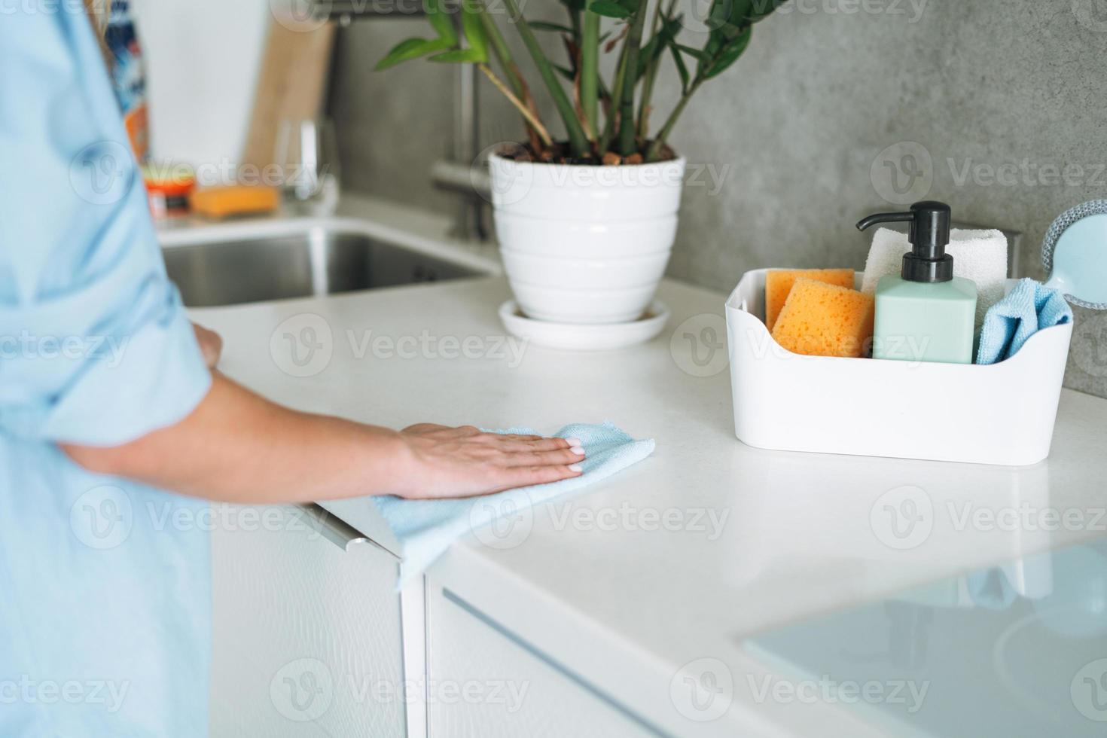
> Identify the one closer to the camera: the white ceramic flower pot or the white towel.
Of the white ceramic flower pot and the white towel, the camera is closer to the white towel.
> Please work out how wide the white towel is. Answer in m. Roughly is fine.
Edge to edge, the white towel spans 0.1 meters.
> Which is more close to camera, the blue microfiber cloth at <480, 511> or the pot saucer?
Checking the blue microfiber cloth at <480, 511> against the pot saucer, the one with less depth is the blue microfiber cloth.
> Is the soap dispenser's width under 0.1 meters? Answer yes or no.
yes
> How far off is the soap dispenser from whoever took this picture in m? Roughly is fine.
From where the picture was taken, the soap dispenser is about 1.3 meters away.
